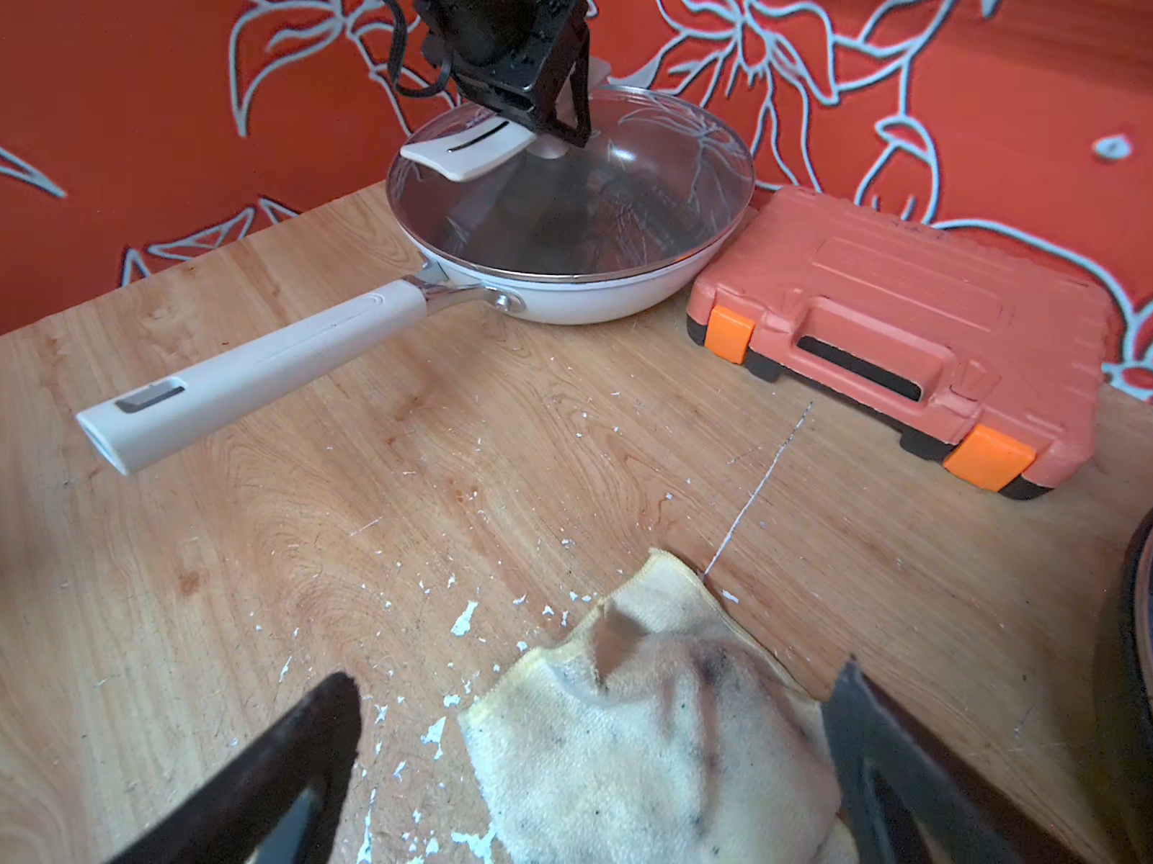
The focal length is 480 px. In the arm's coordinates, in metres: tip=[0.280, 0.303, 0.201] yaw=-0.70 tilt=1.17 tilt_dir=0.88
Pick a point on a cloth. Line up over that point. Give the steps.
Cloth: pixel (638, 754)
Going straight down, the gripper lands at: (597, 793)
Gap right in the picture ~ 0.019 m
Gap up in the picture ~ 0.015 m
Picture right, in the arm's axes = (cos(yaw), sin(yaw)) = (cos(-0.70), sin(-0.70)) = (0.765, -0.644)
Picture up, in the arm's axes = (-sin(yaw), cos(yaw)) = (0.644, 0.765)
Move = gap right * picture right + gap up * picture up = 0.019 * (0.765, -0.644) + 0.015 * (0.644, 0.765) = (0.024, -0.001) m
Goal = tip + move = (0.280, 0.303) + (0.024, -0.001) = (0.304, 0.302) m
Distance to move = sqrt(0.024**2 + (-0.001)**2) = 0.024 m
Lined up already (within 0.02 m)? 0.024 >= 0.02, so no
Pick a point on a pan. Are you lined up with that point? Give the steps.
Pan: pixel (576, 299)
Going straight down, the gripper lands at: (597, 793)
Gap right in the picture ~ -0.018 m
Gap up in the picture ~ 0.265 m
Picture right, in the arm's axes = (cos(yaw), sin(yaw)) = (cos(-0.70), sin(-0.70)) = (0.765, -0.644)
Picture up, in the arm's axes = (-sin(yaw), cos(yaw)) = (0.644, 0.765)
Move = gap right * picture right + gap up * picture up = -0.018 * (0.765, -0.644) + 0.265 * (0.644, 0.765) = (0.157, 0.214) m
Goal = tip + move = (0.280, 0.303) + (0.157, 0.214) = (0.437, 0.517) m
Distance to move = sqrt(0.157**2 + 0.214**2) = 0.265 m
Lined up (within 0.02 m)? 0.265 >= 0.02, so no
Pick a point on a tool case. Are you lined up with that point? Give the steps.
Tool case: pixel (891, 299)
Going straight down, the gripper lands at: (597, 793)
Gap right in the picture ~ 0.219 m
Gap up in the picture ~ 0.282 m
Picture right, in the arm's axes = (cos(yaw), sin(yaw)) = (cos(-0.70), sin(-0.70)) = (0.765, -0.644)
Picture up, in the arm's axes = (-sin(yaw), cos(yaw)) = (0.644, 0.765)
Move = gap right * picture right + gap up * picture up = 0.219 * (0.765, -0.644) + 0.282 * (0.644, 0.765) = (0.349, 0.075) m
Goal = tip + move = (0.280, 0.303) + (0.349, 0.075) = (0.629, 0.378) m
Distance to move = sqrt(0.349**2 + 0.075**2) = 0.357 m
Lined up (within 0.02 m)? 0.357 >= 0.02, so no
